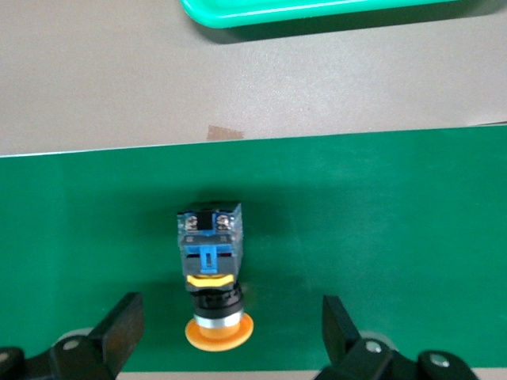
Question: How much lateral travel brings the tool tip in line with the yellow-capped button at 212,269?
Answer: left by 0.4 inches

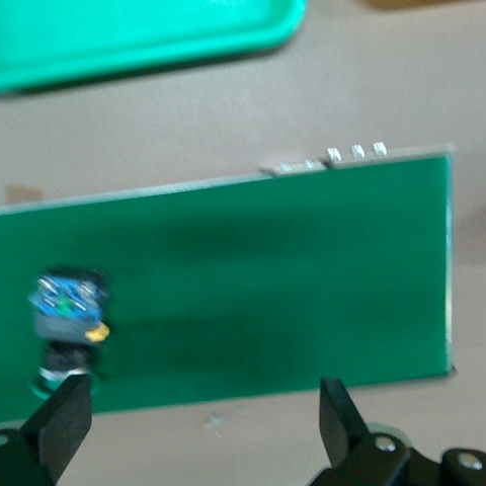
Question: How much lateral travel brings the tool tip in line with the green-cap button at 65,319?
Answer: left by 3.8 inches

